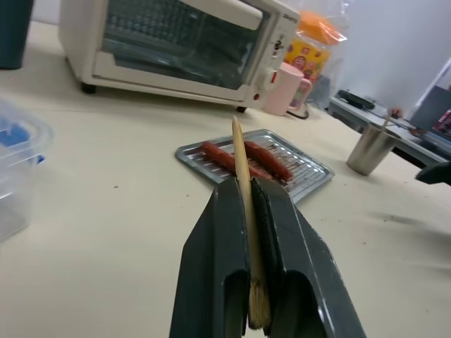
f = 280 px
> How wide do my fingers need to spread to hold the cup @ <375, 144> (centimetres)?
5.2 centimetres
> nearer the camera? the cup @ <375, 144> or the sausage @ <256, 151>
the sausage
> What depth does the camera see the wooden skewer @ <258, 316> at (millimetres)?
63 millimetres
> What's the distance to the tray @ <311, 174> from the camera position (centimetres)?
40.4 centimetres
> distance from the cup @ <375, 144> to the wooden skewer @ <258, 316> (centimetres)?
48.8 centimetres
